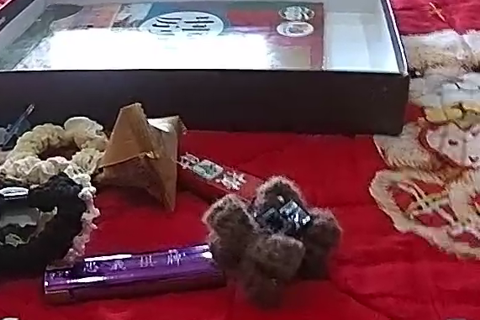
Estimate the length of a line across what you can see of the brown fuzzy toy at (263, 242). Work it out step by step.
Real size ~ 5.0 cm
Endpoints: (221, 268), (320, 209)
Size in pixels = sqrt((320 - 221)**2 + (268 - 209)**2) = 115 px
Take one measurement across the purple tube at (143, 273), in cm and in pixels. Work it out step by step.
Real size ~ 7.8 cm
Endpoints: (43, 284), (216, 265)
Size in pixels = sqrt((216 - 43)**2 + (284 - 265)**2) = 174 px
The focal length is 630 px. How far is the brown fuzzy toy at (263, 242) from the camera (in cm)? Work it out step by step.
Depth = focal length * real size / size in pixels = 630 * 5.0 / 115 = 27.4 cm
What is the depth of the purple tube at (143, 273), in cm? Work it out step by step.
Depth = focal length * real size / size in pixels = 630 * 7.8 / 174 = 28.2 cm
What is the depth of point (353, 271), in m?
0.276
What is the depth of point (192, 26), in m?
0.516
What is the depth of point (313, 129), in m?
0.376
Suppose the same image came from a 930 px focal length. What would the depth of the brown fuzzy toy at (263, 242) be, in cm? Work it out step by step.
Depth = focal length * real size / size in pixels = 930 * 5.0 / 115 = 40.4 cm
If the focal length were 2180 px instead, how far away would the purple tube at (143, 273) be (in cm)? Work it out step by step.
Depth = focal length * real size / size in pixels = 2180 * 7.8 / 174 = 97.7 cm
